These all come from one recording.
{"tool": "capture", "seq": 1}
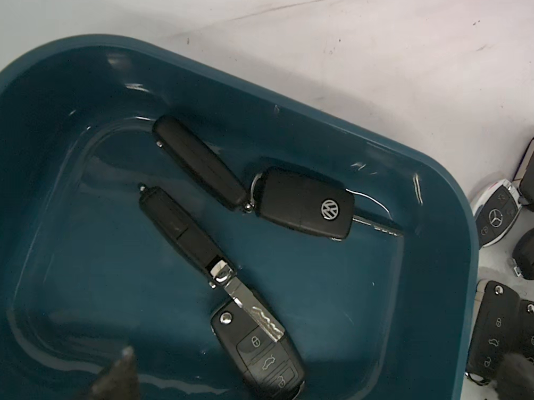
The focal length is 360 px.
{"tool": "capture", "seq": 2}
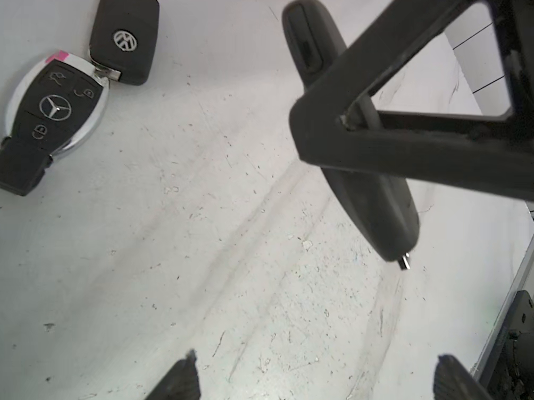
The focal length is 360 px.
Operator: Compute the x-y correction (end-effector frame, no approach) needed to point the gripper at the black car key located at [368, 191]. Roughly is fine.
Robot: Roughly 2 centimetres to the right and 3 centimetres up.
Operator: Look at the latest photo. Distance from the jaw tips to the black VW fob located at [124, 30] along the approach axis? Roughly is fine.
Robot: Approx. 16 centimetres.
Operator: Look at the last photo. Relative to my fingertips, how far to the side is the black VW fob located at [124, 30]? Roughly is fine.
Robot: Estimate: 11 centimetres to the left.
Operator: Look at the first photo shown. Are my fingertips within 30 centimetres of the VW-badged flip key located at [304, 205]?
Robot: Yes
